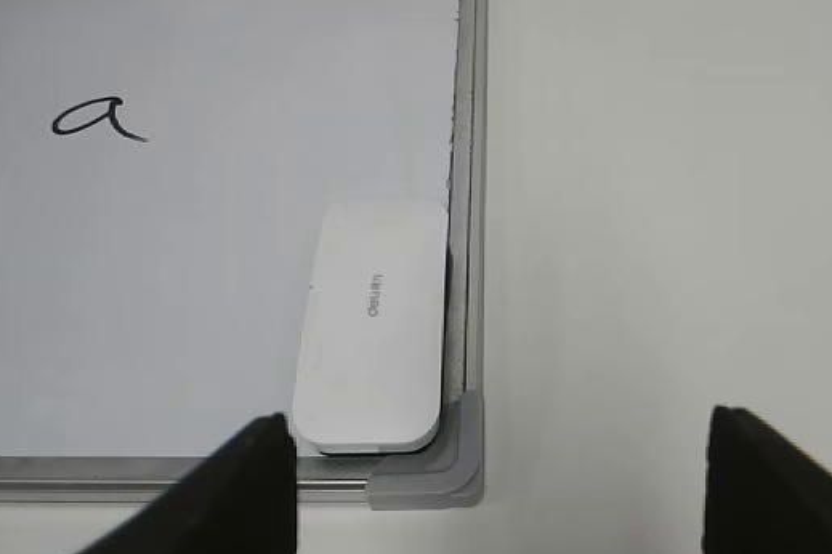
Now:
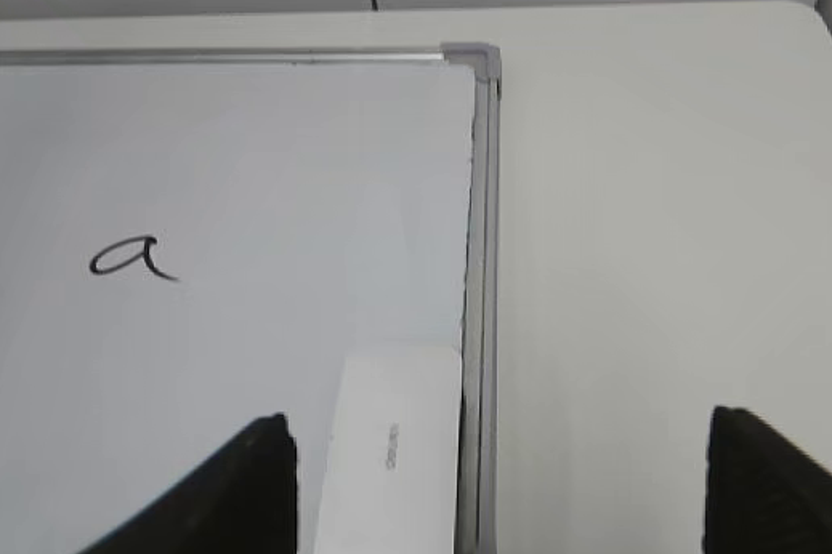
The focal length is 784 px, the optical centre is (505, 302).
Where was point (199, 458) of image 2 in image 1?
[174, 313]
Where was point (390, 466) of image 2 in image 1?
[372, 314]
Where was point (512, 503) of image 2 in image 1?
[500, 356]
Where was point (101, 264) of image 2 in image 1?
[64, 125]
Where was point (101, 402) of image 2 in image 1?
[69, 259]
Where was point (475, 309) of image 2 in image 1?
[461, 168]
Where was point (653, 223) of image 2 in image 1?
[650, 83]
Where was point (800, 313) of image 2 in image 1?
[802, 171]
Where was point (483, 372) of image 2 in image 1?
[470, 229]
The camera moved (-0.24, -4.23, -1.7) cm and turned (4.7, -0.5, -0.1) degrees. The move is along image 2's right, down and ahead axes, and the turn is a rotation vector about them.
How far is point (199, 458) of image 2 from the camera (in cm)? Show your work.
In image 1: (174, 313)
Lens distortion: small
Without the rotation = (174, 313) rotated by (-4.7, 0.5, 0.1) degrees = (180, 377)
Shift in y = 377 - 458 = -81 px
Pixels from centre = 377 - 302 = 75 px
Depth = (focal length * move down - pixels from centre * move ahead) / shift = (784 * (-4.23) - 75 * (-1.7)) / (-81) = (-3316.32 - (-127.5)) / (-81) = -3188.82 / (-81) = 39.4 cm
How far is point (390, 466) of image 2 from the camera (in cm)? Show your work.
In image 1: (372, 314)
Lens distortion: small
Without the rotation = (372, 314) rotated by (-4.7, 0.5, 0.1) degrees = (378, 378)
Shift in y = 378 - 466 = -88 px
Pixels from centre = 378 - 302 = 76 px
Depth = (focal length * move down - pixels from centre * move ahead) / shift = (784 * (-4.23) - 76 * (-1.7)) / (-88) = (-3316.32 - (-129.2)) / (-88) = -3187.12 / (-88) = 36.2 cm
